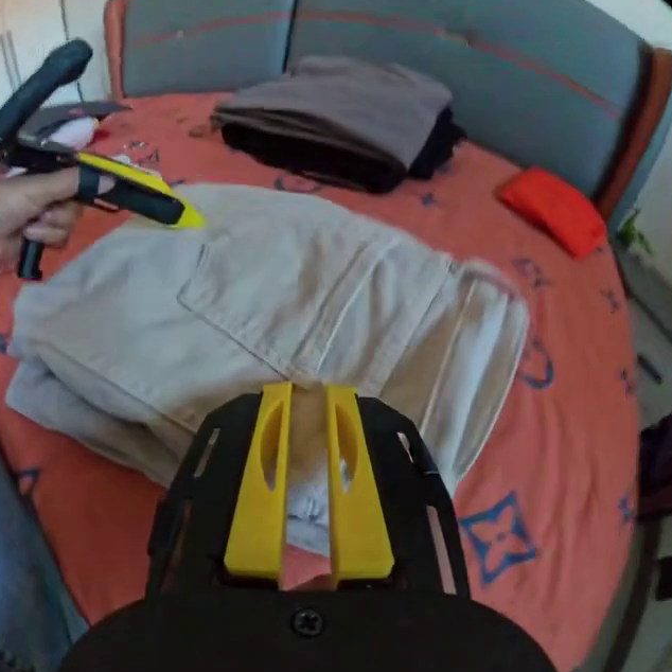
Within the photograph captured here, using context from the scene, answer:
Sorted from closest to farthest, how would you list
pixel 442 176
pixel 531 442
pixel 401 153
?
pixel 531 442
pixel 401 153
pixel 442 176

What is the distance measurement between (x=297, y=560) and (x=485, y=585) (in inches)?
5.20

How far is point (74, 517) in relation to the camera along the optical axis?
0.428 feet

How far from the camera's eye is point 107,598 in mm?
105

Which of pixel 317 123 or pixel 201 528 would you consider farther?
pixel 317 123

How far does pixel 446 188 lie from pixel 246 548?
0.54m

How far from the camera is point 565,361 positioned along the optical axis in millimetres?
268

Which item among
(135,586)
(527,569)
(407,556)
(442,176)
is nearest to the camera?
(407,556)

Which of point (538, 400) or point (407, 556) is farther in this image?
point (538, 400)

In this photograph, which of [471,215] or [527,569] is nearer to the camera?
[527,569]

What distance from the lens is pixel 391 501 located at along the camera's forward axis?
0.223ft

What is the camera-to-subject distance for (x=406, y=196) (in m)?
0.41

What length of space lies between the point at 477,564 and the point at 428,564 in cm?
15.7

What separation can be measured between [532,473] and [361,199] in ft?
1.20

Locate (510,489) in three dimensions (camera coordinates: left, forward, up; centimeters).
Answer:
(-13.4, 18.3, -10.6)

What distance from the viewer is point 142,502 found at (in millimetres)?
148

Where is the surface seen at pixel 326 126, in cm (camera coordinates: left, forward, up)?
(0.4, 36.7, 29.1)

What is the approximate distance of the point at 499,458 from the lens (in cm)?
19.7

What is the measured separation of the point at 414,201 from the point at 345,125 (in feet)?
0.46

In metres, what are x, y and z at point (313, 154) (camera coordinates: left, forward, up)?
(0.027, 0.409, 0.273)

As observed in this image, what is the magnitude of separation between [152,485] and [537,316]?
40.1cm

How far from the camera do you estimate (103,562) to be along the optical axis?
0.12m

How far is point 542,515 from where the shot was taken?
172 millimetres
